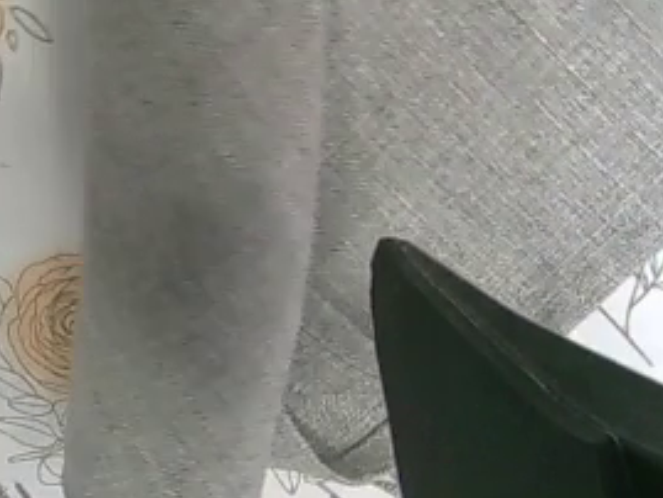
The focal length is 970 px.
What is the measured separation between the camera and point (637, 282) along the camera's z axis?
0.782ft

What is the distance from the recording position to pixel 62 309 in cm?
22.9

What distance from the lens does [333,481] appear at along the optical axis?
0.832ft

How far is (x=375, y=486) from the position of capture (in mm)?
255

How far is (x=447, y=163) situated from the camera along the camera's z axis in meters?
0.223

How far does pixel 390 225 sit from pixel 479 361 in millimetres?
124

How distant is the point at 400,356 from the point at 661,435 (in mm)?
56

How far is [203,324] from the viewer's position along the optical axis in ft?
0.629

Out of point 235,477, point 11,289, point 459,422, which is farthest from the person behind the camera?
point 11,289

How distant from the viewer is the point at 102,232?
19.0 cm

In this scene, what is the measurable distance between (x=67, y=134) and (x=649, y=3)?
0.128 m

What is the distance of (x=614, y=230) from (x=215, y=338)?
97mm

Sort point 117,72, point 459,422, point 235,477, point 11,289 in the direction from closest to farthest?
point 459,422, point 117,72, point 235,477, point 11,289

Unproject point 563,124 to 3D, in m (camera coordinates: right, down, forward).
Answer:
(0.050, -0.028, 0.221)

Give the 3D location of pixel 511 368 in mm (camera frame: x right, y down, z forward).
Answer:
(17, 11, 100)

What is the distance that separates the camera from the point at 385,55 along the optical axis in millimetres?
211

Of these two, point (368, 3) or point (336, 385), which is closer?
point (368, 3)

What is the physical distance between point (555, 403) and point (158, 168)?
10.4 centimetres

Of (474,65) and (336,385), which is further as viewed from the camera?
(336,385)

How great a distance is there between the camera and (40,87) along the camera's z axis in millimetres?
207

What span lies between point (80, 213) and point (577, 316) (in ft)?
0.388

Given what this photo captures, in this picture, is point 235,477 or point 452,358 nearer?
point 452,358

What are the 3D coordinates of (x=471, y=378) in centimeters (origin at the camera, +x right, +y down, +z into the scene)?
(1.4, 1.3, 10.8)
